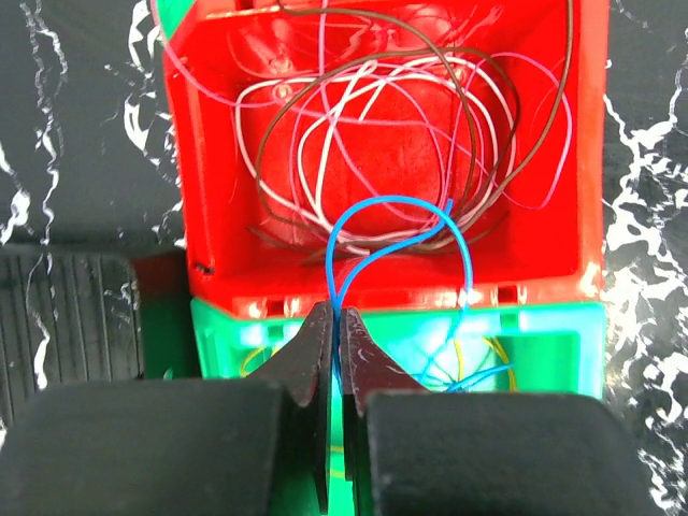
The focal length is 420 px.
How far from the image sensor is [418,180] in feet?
0.741

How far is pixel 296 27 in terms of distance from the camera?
16.4 cm

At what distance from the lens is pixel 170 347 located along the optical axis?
0.656 ft

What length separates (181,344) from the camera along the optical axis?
0.209 meters

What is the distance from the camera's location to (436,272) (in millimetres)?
176

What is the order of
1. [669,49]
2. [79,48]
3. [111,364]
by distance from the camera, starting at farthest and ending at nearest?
[111,364], [79,48], [669,49]

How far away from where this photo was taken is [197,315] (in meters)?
0.207

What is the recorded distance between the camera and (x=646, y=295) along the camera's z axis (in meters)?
0.229

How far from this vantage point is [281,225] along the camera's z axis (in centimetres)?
23.6

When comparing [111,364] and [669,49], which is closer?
[669,49]

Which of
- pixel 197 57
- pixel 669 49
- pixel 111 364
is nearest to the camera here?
pixel 197 57

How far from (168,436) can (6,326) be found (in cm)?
29.8

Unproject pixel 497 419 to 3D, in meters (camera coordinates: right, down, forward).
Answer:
(0.014, 0.014, 0.038)

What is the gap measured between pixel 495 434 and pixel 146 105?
25.5cm

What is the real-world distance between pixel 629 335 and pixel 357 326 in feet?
0.638

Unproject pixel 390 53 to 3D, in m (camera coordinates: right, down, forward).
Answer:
(0.021, -0.097, 0.193)

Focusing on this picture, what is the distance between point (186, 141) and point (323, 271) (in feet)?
0.290

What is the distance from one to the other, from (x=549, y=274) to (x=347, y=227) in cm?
10.8

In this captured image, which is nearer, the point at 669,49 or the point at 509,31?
the point at 509,31

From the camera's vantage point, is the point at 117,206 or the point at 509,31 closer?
the point at 509,31

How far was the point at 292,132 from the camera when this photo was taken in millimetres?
226

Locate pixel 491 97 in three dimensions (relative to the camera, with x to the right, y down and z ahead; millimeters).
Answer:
(74, -84, 212)

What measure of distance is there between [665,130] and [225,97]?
0.228 meters
